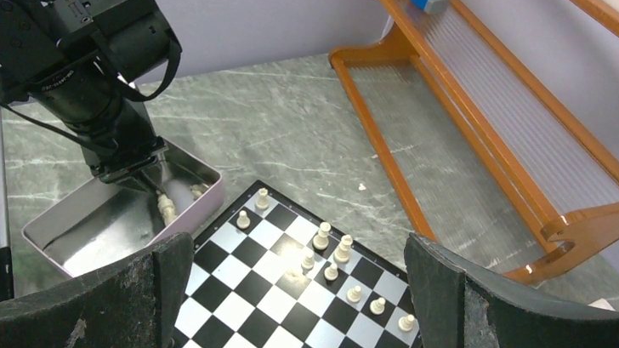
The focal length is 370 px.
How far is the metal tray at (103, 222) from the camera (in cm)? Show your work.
Actual size ≈ 20.9 cm
Opposite edges: (46, 257), (212, 169)
Size in the image = sqrt((212 - 46)^2 + (257 - 169)^2) = 188 px
Distance = focal length * actual size / size in the image = 370 * 20.9 / 188 = 41.1 cm
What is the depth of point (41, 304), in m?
0.08
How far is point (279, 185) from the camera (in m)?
0.52
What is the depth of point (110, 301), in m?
0.09
